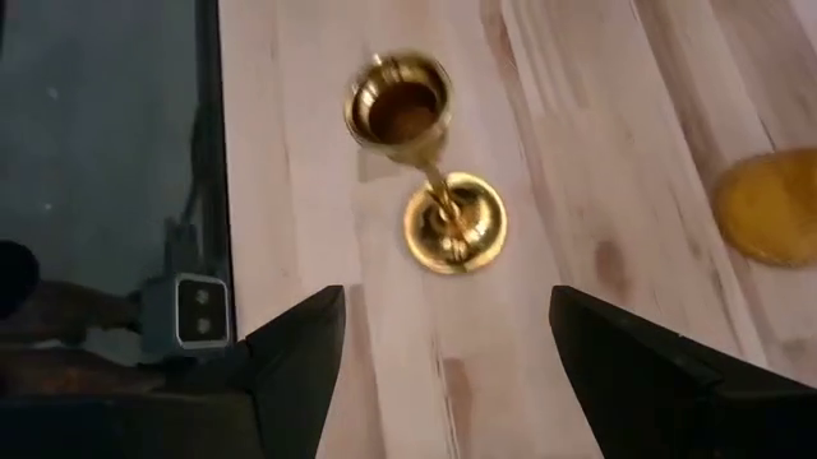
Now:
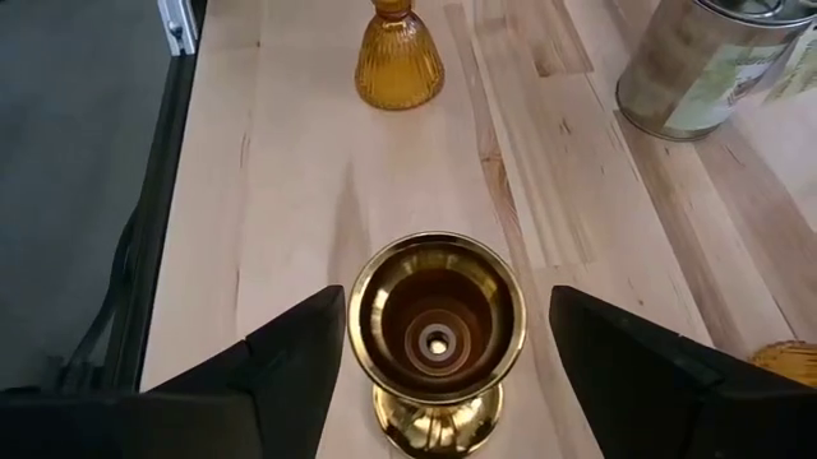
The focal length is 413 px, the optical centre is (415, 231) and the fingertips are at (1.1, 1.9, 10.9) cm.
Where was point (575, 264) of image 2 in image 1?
[572, 111]
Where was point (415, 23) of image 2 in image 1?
out of view
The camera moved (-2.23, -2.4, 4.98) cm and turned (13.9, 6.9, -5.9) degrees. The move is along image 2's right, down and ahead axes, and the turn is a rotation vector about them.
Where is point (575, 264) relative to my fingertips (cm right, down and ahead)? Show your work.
Same point in image 1: (572, 111)
Lens distortion: small
Without the rotation = (572, 111) rotated by (-13.9, -6.9, 5.9) degrees = (519, 230)
Shift in x = 519 − 575 = -56 px
Pixels from centre = 519 − 415 = 104 px
Depth = (focal length × move right − pixels from centre × move ahead) / shift = (413 × (-2.23) − 104 × 4.98) / (-56) = (-920.99 − 517.92) / (-56) = -1438.91 / (-56) = 25.7 cm
Right of the camera = (x − centre x) × depth / focal length = (575 − 415) × 25.7 / 413 = 10.0 cm
Down from the camera = (y − centre y) × depth / focal length = (264 − 231) × 25.7 / 413 = 2.1 cm
Offset = (right, down, depth) − fingertips = (10.0, 2.1, 25.7) − (1.1, 1.9, 10.9) = (8.9, 0.2, 14.8) cm
Between the fingers? no
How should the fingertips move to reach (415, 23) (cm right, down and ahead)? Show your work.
Same point in image 1: out of view, so can't triangulate
Depth by eye ≈ 28.8 cm
Right of the camera = (x − centre x) × depth / focal length = (415 − 415) × 28.8 / 413 = 0.0 cm
Down from the camera = (y − centre y) × depth / focal length = (23 − 231) × 28.8 / 413 = -14.5 cm
Offset = (right, down, depth) − fingertips = (0.0, -14.5, 28.8) − (1.1, 1.9, 10.9) = (-1.1, -16.4, 17.9) cm
Between the fingers? no
